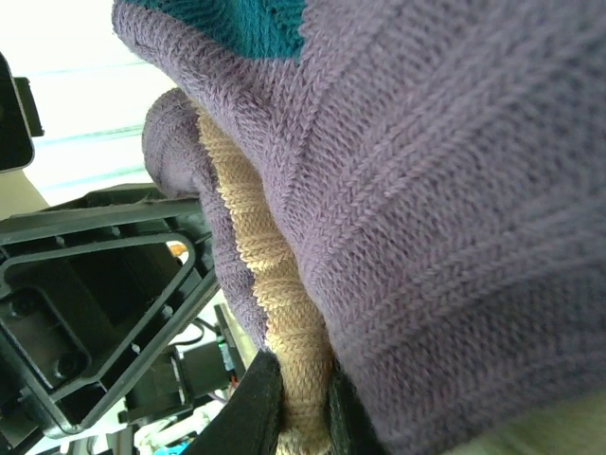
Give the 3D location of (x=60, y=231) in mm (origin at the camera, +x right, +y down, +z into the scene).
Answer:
(-65, 2, 100)

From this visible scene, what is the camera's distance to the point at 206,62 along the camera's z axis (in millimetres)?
80

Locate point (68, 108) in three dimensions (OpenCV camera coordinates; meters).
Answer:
(-0.386, -0.194, 0.615)

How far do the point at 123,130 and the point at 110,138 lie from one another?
0.03m

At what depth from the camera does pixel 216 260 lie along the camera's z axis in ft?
0.30

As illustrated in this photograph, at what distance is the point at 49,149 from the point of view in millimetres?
624

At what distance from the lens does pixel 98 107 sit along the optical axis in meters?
0.63

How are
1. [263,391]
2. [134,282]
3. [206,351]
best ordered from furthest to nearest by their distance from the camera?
[206,351] → [134,282] → [263,391]

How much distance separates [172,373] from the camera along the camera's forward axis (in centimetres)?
47.3

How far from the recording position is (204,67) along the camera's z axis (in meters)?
0.08

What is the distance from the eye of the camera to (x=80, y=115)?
2.048 ft

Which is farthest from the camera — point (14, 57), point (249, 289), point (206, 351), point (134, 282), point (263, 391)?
point (14, 57)

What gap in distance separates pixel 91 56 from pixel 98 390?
0.65 meters

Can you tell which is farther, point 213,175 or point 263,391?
point 213,175

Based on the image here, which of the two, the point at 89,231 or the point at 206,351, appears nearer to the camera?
the point at 89,231

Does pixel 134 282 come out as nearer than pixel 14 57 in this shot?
Yes

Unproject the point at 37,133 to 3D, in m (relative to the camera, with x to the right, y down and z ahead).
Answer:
(-0.107, -0.037, 0.151)

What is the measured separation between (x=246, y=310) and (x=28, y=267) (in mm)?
70

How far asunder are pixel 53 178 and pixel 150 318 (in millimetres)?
663

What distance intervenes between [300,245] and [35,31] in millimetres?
703

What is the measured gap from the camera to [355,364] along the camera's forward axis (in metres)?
0.07

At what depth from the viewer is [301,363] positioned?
76 mm

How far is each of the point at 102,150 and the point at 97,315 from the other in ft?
2.05
